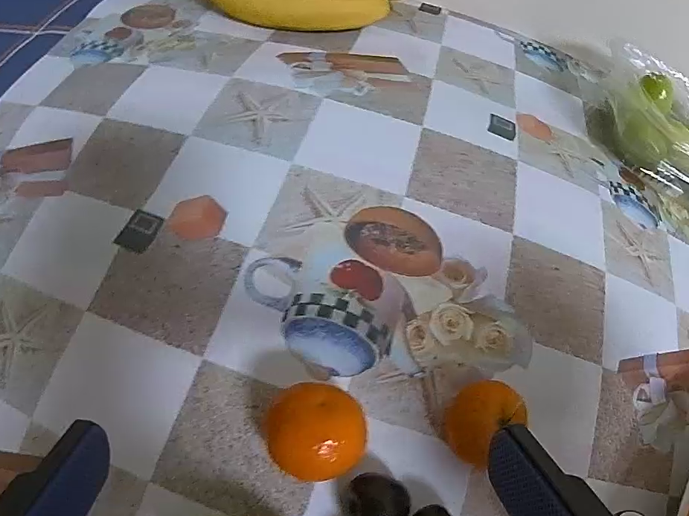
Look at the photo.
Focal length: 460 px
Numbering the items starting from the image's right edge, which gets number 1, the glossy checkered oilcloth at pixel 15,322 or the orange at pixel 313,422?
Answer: the orange
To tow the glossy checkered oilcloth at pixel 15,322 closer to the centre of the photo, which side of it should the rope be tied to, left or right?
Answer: right
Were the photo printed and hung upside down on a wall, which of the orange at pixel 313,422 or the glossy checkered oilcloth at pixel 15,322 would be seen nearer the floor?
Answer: the glossy checkered oilcloth
